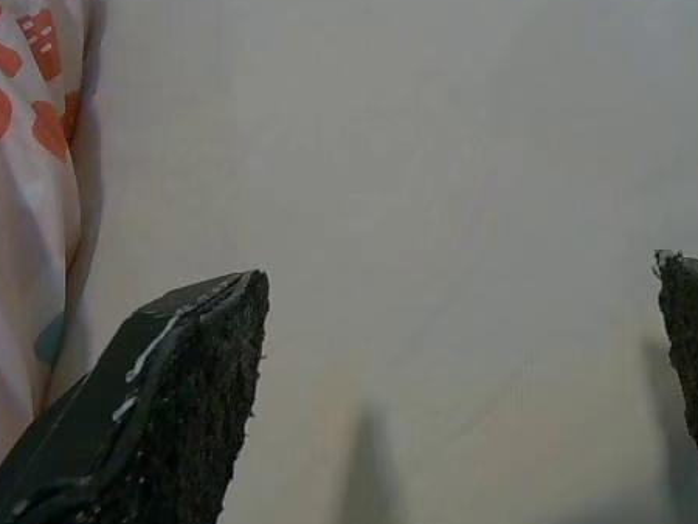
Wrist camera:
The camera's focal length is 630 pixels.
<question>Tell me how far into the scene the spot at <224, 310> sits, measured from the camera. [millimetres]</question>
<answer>about 89 mm</answer>
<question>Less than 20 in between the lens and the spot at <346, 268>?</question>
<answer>yes</answer>
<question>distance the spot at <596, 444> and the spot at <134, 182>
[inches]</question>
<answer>about 9.5 in</answer>
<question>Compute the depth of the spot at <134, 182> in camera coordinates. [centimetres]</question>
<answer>about 30.1 cm</answer>
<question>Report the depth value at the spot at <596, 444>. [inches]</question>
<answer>about 4.8 in</answer>
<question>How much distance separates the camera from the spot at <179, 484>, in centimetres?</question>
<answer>about 7.4 cm</answer>
